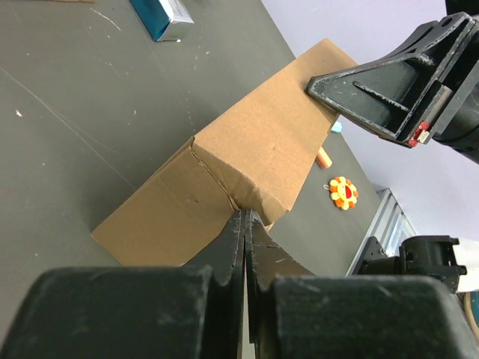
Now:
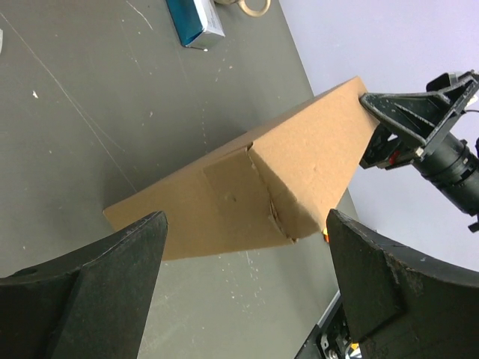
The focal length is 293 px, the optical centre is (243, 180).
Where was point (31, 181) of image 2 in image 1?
[31, 193]
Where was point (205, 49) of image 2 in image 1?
[178, 40]
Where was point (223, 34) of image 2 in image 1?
[191, 21]
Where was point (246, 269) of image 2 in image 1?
hidden
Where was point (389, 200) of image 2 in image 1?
[396, 154]
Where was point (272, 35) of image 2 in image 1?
[245, 13]
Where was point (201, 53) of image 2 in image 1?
[175, 44]
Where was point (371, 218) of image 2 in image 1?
[382, 177]
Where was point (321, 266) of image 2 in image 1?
[336, 231]
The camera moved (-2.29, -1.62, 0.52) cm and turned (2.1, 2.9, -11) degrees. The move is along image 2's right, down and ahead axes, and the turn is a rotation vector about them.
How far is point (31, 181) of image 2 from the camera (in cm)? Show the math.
Match in image 1: (31, 193)
Lens distortion: small
Without the rotation = (31, 193) rotated by (-2.1, -2.9, 11) degrees = (8, 161)
Parallax in x = 8 − 31 = -23 px
Pixels from centre = 8 − 243 = -235 px
Depth = (focal length × move right − pixels from centre × move ahead) ÷ parallax = (293 × (-2.29) − (-235) × 0.52) ÷ (-23) = (-670.97 − (-122.2)) ÷ (-23) = -548.77 ÷ (-23) = 23.9 cm
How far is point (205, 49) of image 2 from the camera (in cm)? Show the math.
Match in image 1: (178, 40)
Lens distortion: small
Without the rotation = (178, 40) rotated by (-2.1, -2.9, 11) degrees = (190, 40)
Parallax in x = 190 − 205 = -15 px
Pixels from centre = 190 − 243 = -53 px
Depth = (focal length × move right − pixels from centre × move ahead) ÷ parallax = (293 × (-2.29) − (-53) × 0.52) ÷ (-15) = (-670.97 − (-27.56)) ÷ (-15) = -643.41 ÷ (-15) = 42.9 cm
